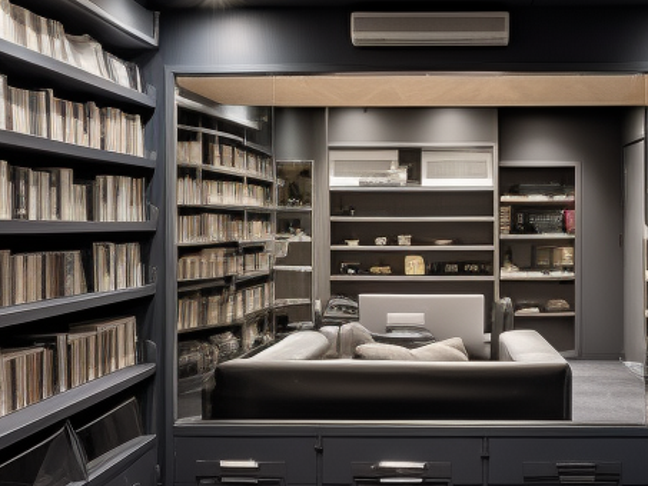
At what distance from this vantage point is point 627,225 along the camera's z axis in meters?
9.46

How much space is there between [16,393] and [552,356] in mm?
2682

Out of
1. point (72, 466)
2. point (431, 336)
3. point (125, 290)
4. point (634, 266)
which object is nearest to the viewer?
point (72, 466)

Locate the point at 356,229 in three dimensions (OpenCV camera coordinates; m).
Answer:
(0.35, -0.12, 9.85)

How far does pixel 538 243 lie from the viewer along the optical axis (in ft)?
31.9

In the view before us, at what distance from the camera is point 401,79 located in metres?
5.23

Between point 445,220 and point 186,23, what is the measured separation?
203 inches

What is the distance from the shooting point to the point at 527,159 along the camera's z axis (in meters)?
9.75

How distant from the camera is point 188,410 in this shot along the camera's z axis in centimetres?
489

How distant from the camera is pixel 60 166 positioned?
424 cm

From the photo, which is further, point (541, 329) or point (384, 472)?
point (541, 329)

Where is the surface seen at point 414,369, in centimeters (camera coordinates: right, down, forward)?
(43, 59, 463)

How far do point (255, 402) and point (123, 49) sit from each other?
1.76 metres

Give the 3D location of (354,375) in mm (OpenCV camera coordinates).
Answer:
(153, 623, 4675)

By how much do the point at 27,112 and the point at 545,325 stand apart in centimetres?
695

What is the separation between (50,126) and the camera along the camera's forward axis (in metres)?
3.84

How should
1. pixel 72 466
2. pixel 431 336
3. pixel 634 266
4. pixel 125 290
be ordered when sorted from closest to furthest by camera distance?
pixel 72 466
pixel 125 290
pixel 431 336
pixel 634 266

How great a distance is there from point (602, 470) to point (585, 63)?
1918mm

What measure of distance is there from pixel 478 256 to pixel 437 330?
1.89 m

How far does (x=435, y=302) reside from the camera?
8152mm

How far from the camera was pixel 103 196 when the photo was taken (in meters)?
4.35

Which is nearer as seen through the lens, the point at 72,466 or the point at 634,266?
the point at 72,466
